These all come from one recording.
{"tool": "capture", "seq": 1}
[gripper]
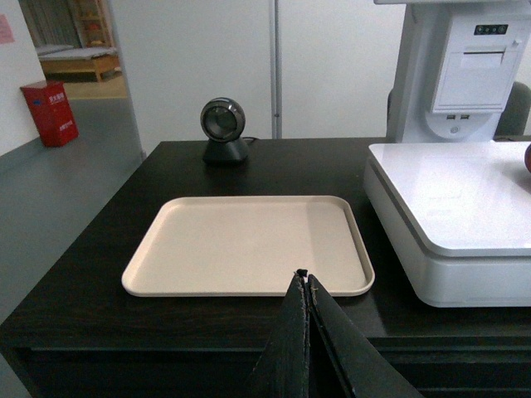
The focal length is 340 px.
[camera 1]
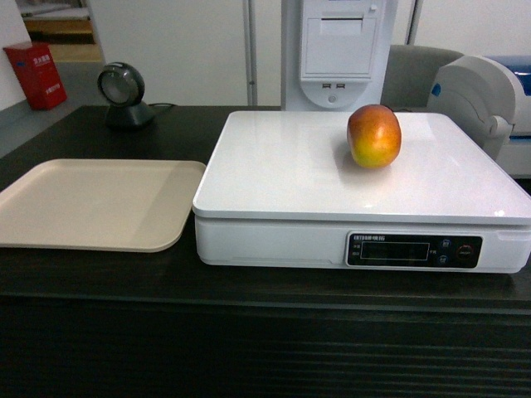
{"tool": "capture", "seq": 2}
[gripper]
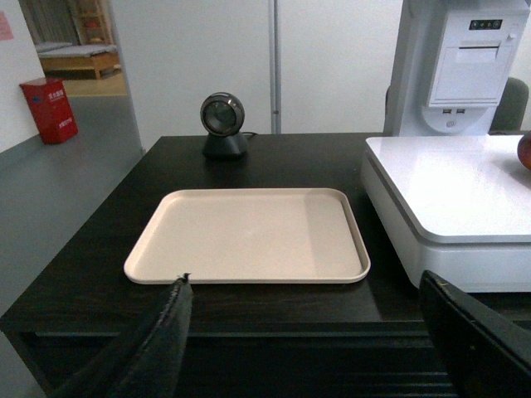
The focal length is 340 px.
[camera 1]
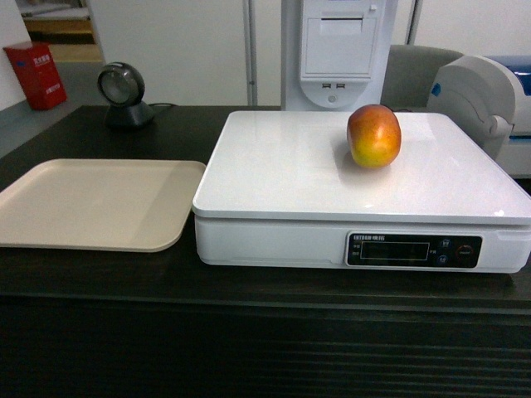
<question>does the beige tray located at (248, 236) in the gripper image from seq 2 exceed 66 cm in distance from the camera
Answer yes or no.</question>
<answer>No</answer>
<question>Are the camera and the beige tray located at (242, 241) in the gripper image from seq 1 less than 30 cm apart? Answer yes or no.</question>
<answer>No</answer>
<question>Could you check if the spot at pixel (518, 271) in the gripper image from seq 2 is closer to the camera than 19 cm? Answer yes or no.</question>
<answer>No</answer>
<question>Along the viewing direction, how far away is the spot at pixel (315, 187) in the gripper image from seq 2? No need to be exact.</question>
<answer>60 cm</answer>
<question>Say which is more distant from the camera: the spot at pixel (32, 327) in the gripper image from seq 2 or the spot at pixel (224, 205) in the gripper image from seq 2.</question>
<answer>The spot at pixel (224, 205) in the gripper image from seq 2</answer>
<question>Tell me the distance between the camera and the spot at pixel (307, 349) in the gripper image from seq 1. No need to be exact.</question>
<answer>8 cm</answer>
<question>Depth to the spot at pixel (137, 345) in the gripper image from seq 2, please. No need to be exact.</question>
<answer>7 cm</answer>
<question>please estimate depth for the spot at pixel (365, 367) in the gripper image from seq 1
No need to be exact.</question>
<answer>6 cm</answer>
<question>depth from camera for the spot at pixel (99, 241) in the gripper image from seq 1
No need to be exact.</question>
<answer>50 cm</answer>
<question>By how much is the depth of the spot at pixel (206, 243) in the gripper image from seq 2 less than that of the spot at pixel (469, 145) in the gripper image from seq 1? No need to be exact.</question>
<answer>7 cm</answer>
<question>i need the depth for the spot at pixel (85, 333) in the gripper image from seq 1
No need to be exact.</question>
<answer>36 cm</answer>
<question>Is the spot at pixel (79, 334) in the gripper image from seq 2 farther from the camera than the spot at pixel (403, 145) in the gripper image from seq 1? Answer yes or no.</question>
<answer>No</answer>
